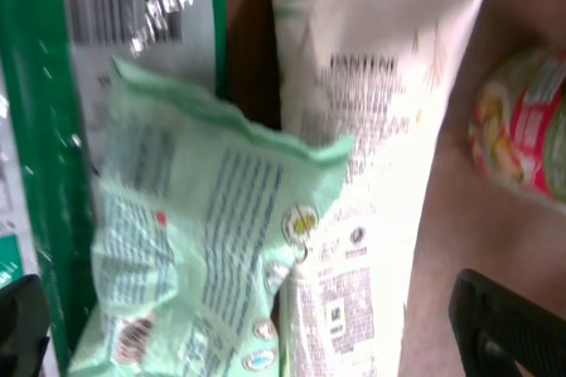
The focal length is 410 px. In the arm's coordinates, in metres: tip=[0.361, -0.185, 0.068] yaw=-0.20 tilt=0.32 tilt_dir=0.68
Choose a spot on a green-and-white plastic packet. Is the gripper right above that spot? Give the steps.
Green-and-white plastic packet: pixel (218, 185)
Spot straight below the gripper: (228, 242)
Gap right in the image ≈ -0.003 m
Gap up in the image ≈ 0.018 m
Image right, in the arm's axes = (cos(yaw), sin(yaw)) = (cos(-0.20), sin(-0.20)) = (0.980, -0.199)
Image up, in the arm's axes = (-sin(yaw), cos(yaw)) = (0.199, 0.980)
Move = gap right × image right + gap up × image up = -0.003 × (0.980, -0.199) + 0.018 × (0.199, 0.980) = (0.001, 0.018) m
New position = tip + move = (0.361, -0.185) + (0.001, 0.018) = (0.362, -0.167) m
Length of the move = √(0.001² + 0.018²) = 0.018 m
Lined up (within 0.02 m)? 0.018 < 0.02, so yes
